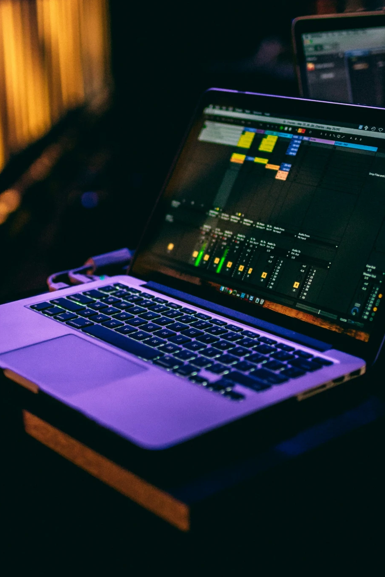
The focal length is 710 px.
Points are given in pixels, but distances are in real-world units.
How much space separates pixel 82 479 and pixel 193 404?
0.40 ft

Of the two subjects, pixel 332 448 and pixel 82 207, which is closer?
pixel 332 448

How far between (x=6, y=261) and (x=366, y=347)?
285 centimetres

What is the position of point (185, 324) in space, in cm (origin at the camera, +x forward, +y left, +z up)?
(81, 1, -4)

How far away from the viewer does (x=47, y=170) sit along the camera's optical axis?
4683 millimetres

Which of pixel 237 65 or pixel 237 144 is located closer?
pixel 237 144

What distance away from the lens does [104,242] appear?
1715mm

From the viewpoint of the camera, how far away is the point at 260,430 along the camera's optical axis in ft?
2.13

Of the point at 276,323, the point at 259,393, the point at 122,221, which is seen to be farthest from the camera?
the point at 122,221

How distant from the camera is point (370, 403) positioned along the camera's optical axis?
0.73 metres

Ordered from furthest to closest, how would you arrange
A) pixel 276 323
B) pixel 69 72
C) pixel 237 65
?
1. pixel 69 72
2. pixel 237 65
3. pixel 276 323

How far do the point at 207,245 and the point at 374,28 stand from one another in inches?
20.4

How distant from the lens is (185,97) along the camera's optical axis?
182 inches

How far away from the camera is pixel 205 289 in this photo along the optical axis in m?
0.90

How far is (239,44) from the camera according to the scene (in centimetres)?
491

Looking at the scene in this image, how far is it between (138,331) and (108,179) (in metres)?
3.81

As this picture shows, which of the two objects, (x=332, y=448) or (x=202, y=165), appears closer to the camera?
(x=332, y=448)

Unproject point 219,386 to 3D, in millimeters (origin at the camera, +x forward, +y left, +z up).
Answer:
(663, -24, -89)

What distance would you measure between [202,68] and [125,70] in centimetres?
169

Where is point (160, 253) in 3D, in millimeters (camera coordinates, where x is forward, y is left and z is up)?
(961, 43, 48)

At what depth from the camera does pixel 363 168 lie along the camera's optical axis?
2.71ft

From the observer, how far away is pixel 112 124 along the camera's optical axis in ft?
20.2

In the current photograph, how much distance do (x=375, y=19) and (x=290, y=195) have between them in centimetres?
47
